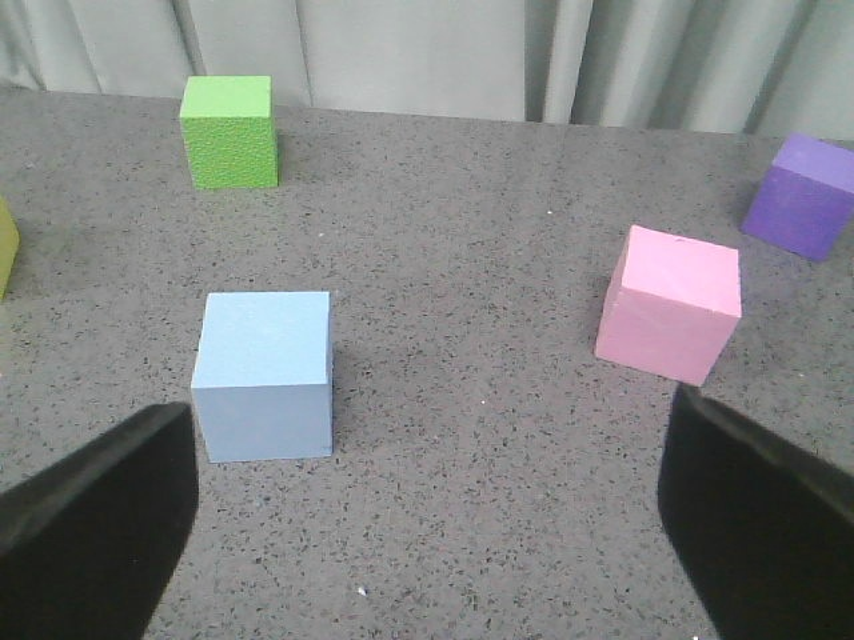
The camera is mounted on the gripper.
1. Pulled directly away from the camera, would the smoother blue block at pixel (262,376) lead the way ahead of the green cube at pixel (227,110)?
No.
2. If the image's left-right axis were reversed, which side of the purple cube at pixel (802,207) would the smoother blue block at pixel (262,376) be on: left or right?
Right.
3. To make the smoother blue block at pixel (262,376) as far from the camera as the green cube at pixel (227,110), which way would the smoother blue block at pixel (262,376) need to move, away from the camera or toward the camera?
Away from the camera.
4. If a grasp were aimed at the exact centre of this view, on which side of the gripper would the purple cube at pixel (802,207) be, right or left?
Right.
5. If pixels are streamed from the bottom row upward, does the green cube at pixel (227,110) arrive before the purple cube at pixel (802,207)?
No.
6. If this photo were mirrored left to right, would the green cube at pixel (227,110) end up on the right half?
Yes.
